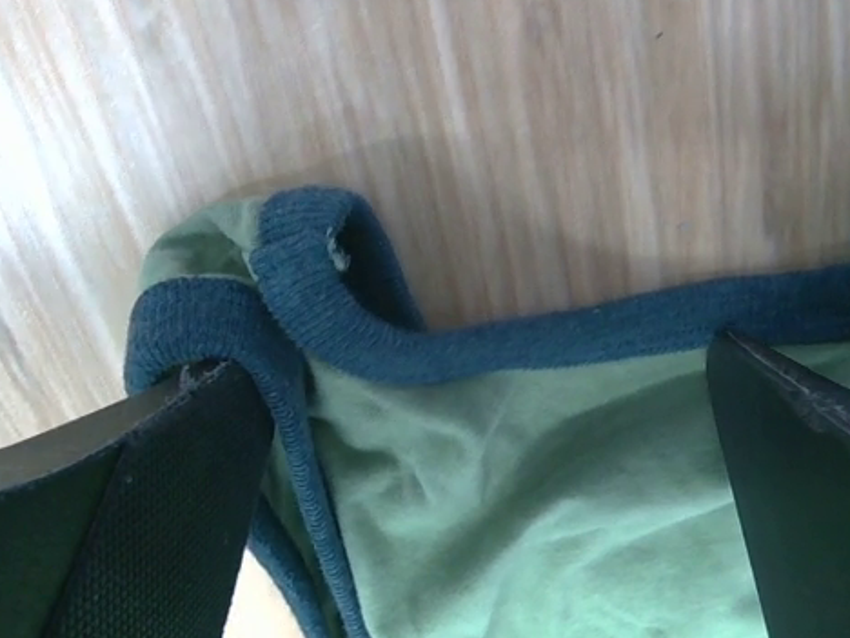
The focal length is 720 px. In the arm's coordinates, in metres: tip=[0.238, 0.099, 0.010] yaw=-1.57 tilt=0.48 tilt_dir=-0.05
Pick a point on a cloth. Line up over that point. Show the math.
Cloth: pixel (494, 515)
Going straight down, the gripper lands at: (503, 351)
Error right in the picture ≈ -0.002 m
Error up in the picture ≈ -0.038 m
Picture right, in the arm's axes = (cos(yaw), sin(yaw)) = (cos(-1.57), sin(-1.57)) = (0.001, -1.000)
Picture up, in the arm's axes = (-sin(yaw), cos(yaw)) = (1.000, 0.001)
Move = error right × picture right + error up × picture up = -0.002 × (0.001, -1.000) + (-0.038) × (1.000, 0.001) = (-0.038, 0.002) m
New position = tip + move = (0.238, 0.099) + (-0.038, 0.002) = (0.200, 0.101) m
Length of the move = √((-0.038)² + 0.002²) = 0.038 m
Already lined up (within 0.02 m)? 0.038 ≥ 0.02, so no
